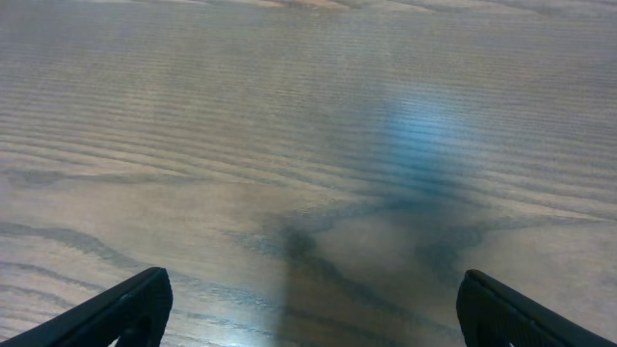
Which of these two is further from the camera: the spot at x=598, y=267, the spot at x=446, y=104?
the spot at x=446, y=104
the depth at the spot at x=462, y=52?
~25.1 centimetres
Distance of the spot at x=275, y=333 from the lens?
~17.9 centimetres
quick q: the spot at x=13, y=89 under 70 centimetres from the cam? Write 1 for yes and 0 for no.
1
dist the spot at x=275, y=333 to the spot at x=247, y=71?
~19.8 centimetres
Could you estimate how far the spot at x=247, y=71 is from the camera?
~26.2 centimetres
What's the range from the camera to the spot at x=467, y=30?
~26.0 centimetres
